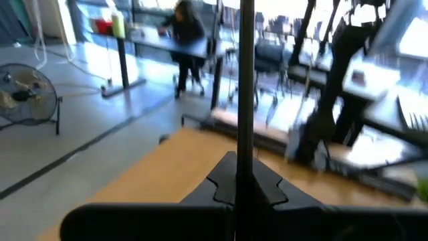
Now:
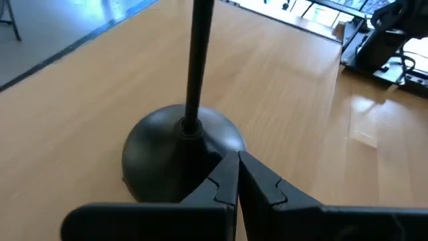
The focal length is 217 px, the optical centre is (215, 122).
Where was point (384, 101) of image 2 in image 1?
[314, 182]
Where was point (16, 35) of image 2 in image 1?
[56, 130]
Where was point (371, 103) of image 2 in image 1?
[304, 183]
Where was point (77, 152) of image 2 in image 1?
[142, 198]
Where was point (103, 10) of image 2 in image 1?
[125, 109]
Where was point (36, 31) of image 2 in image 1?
[72, 127]
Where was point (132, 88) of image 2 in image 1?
[160, 176]
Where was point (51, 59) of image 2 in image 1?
[80, 149]
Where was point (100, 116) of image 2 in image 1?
[149, 186]
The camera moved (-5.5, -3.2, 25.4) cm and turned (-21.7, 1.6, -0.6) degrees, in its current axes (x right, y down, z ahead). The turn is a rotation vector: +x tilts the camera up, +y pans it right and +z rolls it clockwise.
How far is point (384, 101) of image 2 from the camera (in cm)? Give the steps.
In image 1: (314, 182)
Lens distortion: small
Without the rotation = (314, 182) rotated by (21.7, -1.6, 0.6) degrees = (304, 99)
Disparity in x = 304 − 384 = -80 px
Pixels from centre = 304 − 215 = 89 px
Depth = (focal length × move right − pixels from centre × move ahead) ÷ disparity = (217 × (-5.5) − 89 × 25.4) ÷ (-80) = (-1193.5 − 2260.6) ÷ (-80) = -3454.1 ÷ (-80) = 43.2 cm
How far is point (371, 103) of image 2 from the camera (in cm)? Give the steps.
In image 1: (304, 183)
Lens distortion: small
Without the rotation = (304, 183) rotated by (21.7, -1.6, 0.6) degrees = (294, 100)
Disparity in x = 294 − 371 = -77 px
Pixels from centre = 294 − 215 = 79 px
Depth = (focal length × move right − pixels from centre × move ahead) ÷ disparity = (217 × (-5.5) − 79 × 25.4) ÷ (-77) = (-1193.5 − 2006.6) ÷ (-77) = -3200.1 ÷ (-77) = 41.6 cm
